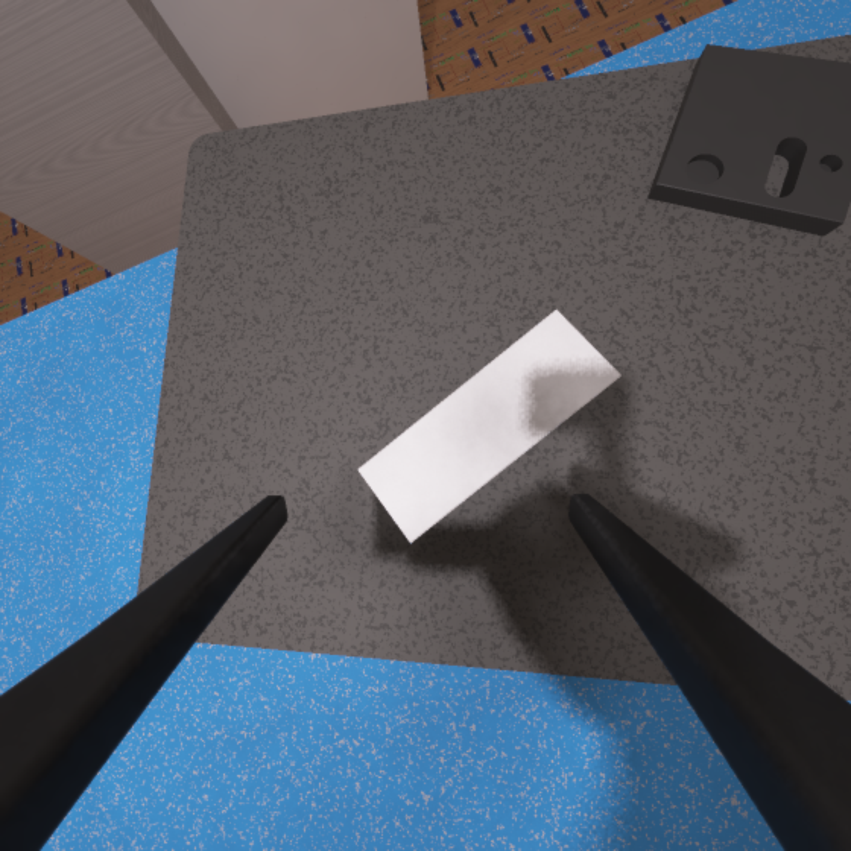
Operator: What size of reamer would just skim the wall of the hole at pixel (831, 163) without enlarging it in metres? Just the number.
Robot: 0.01
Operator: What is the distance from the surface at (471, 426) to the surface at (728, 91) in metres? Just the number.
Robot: 0.27
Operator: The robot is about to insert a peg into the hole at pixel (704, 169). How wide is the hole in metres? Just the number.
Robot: 0.02
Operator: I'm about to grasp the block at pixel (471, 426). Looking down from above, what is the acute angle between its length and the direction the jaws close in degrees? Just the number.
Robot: 38
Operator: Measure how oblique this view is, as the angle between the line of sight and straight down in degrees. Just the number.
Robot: 11
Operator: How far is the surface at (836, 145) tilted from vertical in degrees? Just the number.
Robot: 90
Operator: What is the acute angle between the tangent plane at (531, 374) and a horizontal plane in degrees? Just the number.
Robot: 0
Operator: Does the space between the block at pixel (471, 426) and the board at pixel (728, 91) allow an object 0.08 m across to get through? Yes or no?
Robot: Yes
